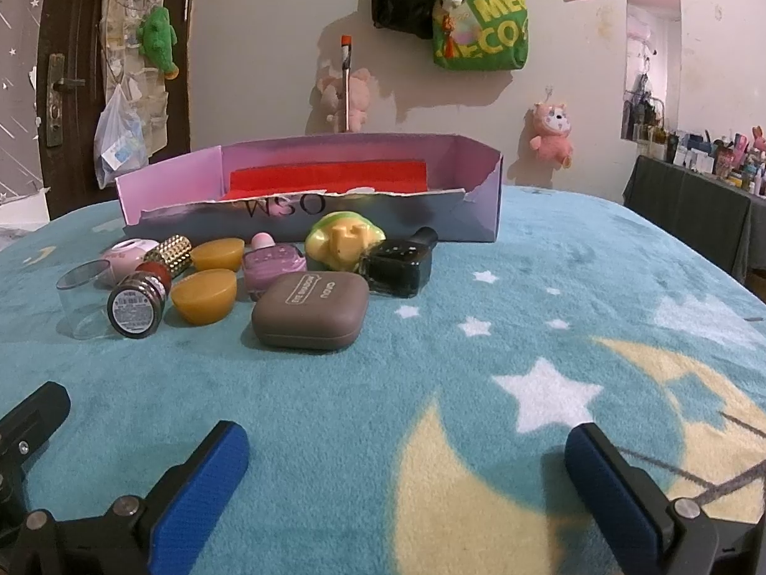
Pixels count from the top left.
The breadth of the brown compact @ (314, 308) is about 0.049 metres.
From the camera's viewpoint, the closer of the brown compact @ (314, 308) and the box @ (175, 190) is the brown compact.
